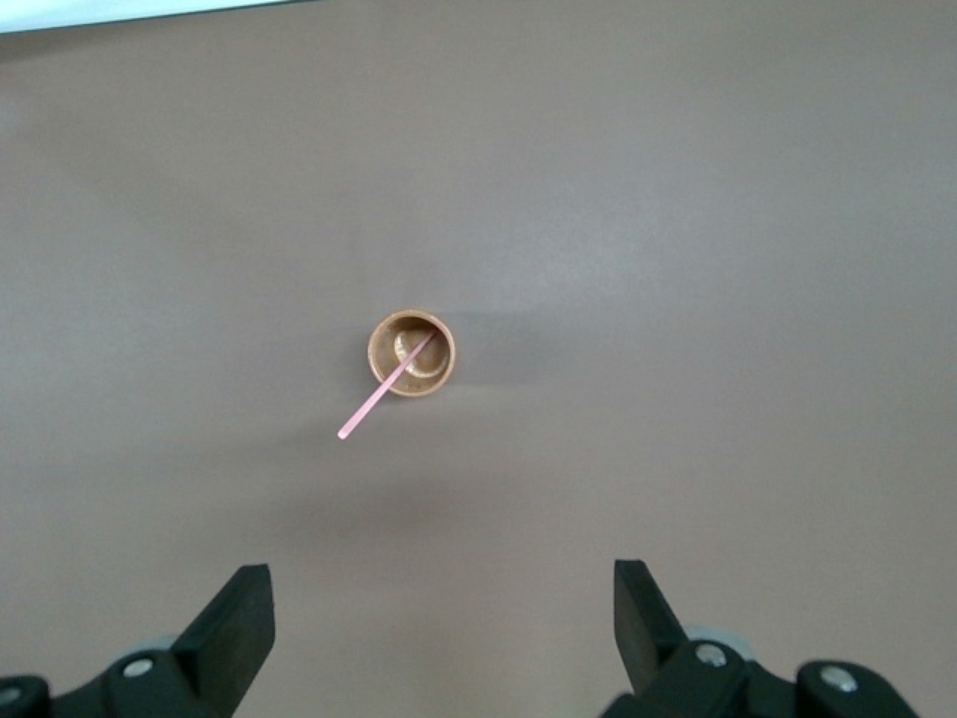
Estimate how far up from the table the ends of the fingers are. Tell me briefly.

To bring its tips level with the table, the hand must descend 49.8 centimetres.

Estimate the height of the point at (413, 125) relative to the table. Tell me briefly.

The point at (413, 125) is 0.0 centimetres above the table.

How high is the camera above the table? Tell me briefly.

The lens's height over the table is 65.7 centimetres.

